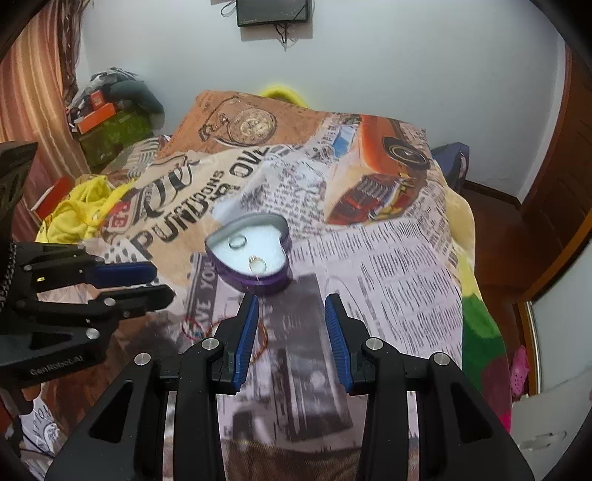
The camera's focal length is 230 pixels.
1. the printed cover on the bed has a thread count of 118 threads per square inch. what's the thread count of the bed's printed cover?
118 threads per square inch
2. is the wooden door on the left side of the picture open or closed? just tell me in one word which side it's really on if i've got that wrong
right
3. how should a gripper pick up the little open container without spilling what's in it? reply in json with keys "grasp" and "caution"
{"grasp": "close gently on the outer side walls", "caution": "keep it level and lift slowly so the contents stay inside"}
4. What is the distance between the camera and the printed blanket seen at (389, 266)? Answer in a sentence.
The printed blanket seen at (389, 266) sits 0.250 meters from the camera.
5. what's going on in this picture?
a robot gripper is held over a bed with a newspaper-style printed cover, where a small open box with rings in it is sitting, in a room with pale walls.
